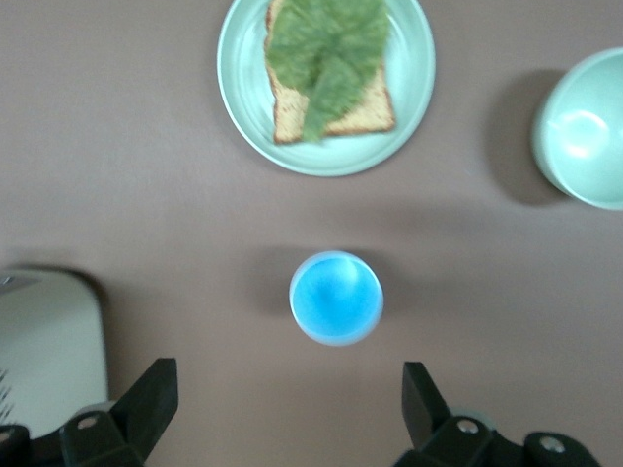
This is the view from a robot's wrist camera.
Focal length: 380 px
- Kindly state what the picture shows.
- The picture shows a robotic gripper above a surface holding a plate of bread with a green leaf, a blue cup, a pale turquoise bowl and part of a pale, rounded object resembling a toaster.
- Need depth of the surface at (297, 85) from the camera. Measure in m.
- Depth: 0.349 m.
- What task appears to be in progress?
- A sandwich appears to be in preparation.
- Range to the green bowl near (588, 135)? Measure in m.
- Somewhere near 0.373 m.
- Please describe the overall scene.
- The scene shows a plain grey-brown surface viewed from above, with a slice of bread topped by a green leaf on a pale turquoise plate. A blue cup sits near the centre, a pale turquoise bowl is at the right edge, and a pale, rounded object resembling a toaster is at the left. Two black gripper fingers extend into view from the bottom.
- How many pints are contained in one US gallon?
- One US gallon contains eight US pints.
